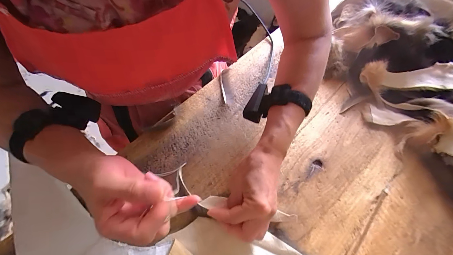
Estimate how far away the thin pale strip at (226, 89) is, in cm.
45.4
